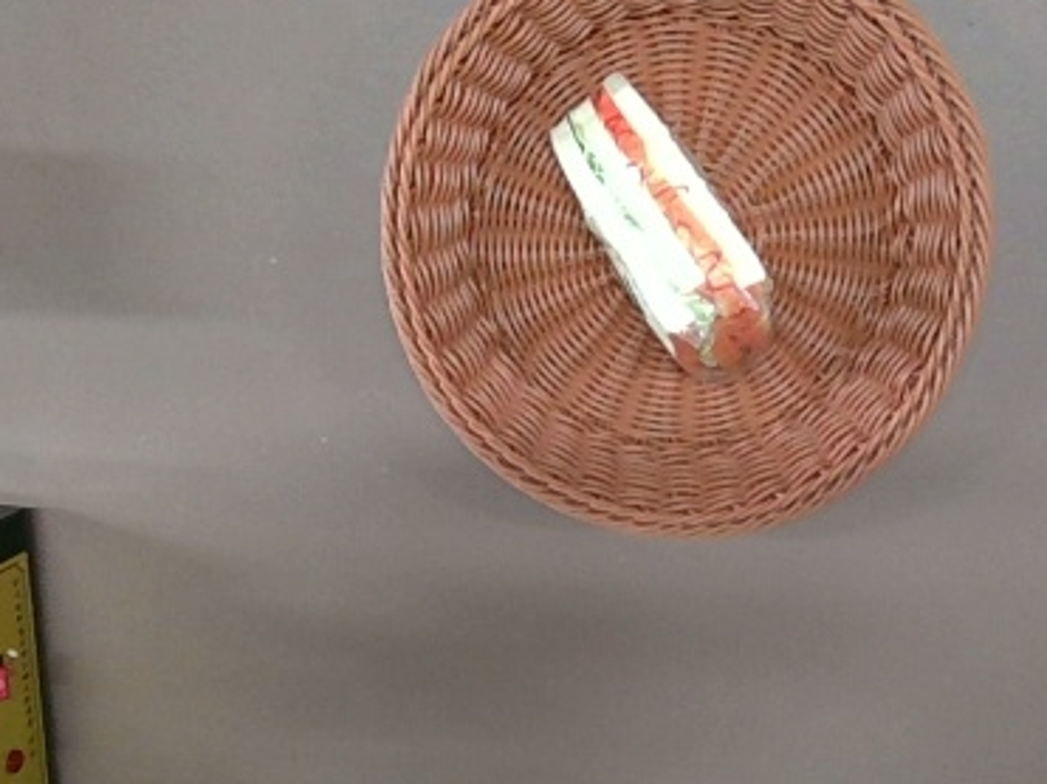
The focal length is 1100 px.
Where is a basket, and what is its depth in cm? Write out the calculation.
Pixel: (802, 86)
Edge pixels: (382, 222), (989, 222)
Size in pixels = 989 - 382 = 607 px
Actual size ~ 29.1 cm
Depth = focal length * actual size / size in pixels = 1100 * 29.1 / 607 = 52.7 cm
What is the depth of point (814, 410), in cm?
58.3
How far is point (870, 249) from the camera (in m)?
0.568
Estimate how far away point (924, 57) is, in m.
0.500
